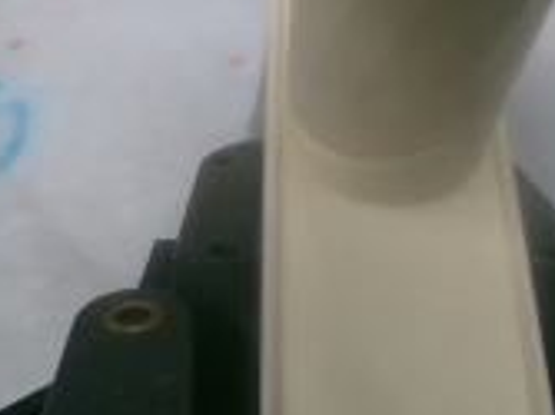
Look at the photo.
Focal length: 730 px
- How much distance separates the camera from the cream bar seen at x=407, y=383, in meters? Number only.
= 0.072
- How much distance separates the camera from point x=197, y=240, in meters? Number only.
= 0.086
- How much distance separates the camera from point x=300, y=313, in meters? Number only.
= 0.077
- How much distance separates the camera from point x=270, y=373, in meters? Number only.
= 0.073
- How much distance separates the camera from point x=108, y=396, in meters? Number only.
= 0.063
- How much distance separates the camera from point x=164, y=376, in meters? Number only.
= 0.065
